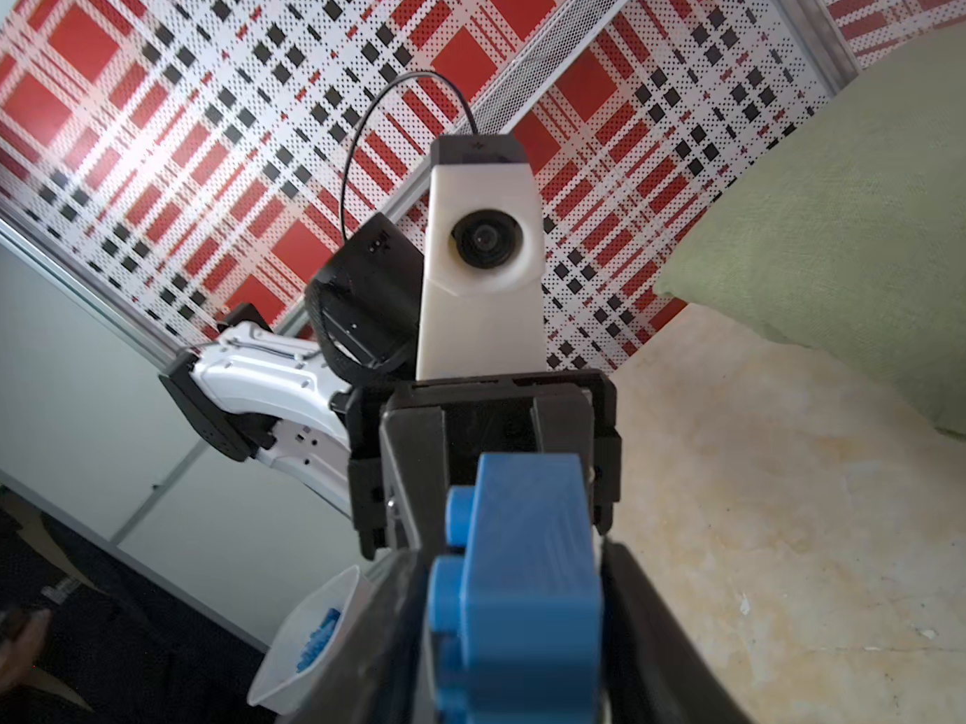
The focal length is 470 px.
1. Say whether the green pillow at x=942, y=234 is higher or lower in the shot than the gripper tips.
Higher
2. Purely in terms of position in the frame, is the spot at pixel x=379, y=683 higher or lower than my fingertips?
Lower
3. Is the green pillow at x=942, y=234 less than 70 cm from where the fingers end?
Yes
